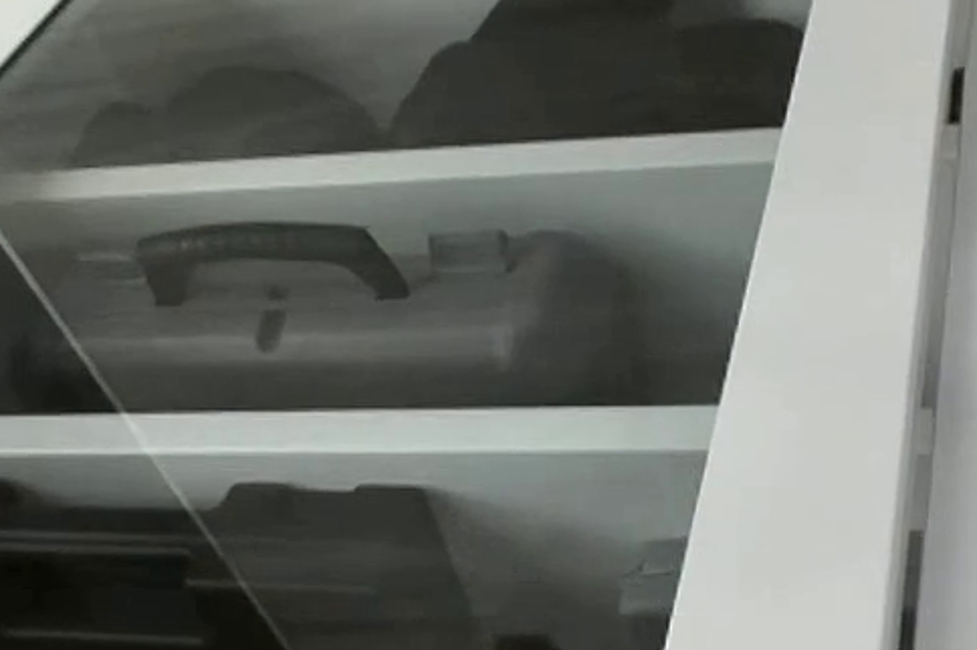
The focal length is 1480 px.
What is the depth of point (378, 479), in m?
0.627
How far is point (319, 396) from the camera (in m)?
0.730
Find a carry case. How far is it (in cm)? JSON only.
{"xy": [301, 330], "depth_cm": 75.4}
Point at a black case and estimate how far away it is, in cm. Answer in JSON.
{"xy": [85, 642], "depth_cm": 66.6}
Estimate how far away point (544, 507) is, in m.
0.621
